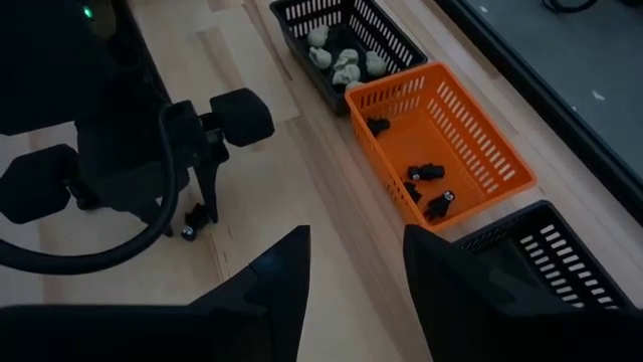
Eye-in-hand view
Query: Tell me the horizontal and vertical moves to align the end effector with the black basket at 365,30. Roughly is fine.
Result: right: 2 inches, then up: 4 inches
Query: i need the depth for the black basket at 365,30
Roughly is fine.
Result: 16 inches
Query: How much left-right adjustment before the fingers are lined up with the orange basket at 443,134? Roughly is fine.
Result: right: 5 inches
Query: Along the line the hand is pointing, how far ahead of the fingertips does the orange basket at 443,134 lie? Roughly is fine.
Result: 10 inches
